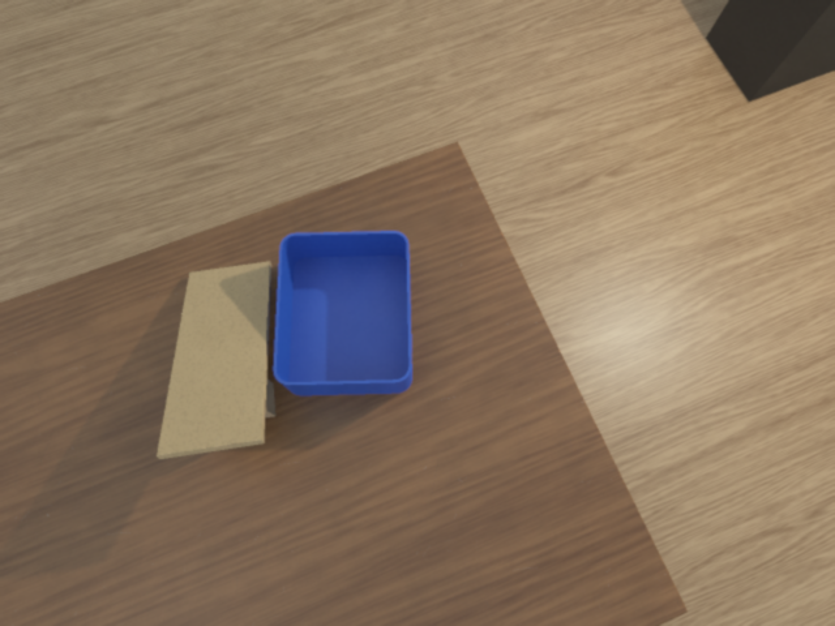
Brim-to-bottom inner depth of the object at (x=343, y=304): 6.4 cm
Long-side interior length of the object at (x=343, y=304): 16.8 cm
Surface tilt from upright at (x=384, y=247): 0°
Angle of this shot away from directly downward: 18°
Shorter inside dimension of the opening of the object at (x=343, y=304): 14.0 cm
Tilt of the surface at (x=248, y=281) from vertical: 66°
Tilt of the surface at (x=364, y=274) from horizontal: 0°
